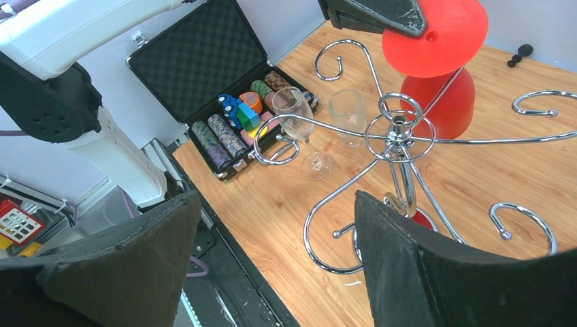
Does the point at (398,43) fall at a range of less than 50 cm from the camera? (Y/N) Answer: Y
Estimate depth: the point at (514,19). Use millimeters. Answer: 591 mm
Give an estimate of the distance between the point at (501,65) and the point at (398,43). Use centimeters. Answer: 54.5 cm
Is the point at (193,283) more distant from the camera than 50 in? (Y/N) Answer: N
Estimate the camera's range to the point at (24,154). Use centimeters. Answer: 66.4 cm
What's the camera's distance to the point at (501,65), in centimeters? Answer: 62.2 cm
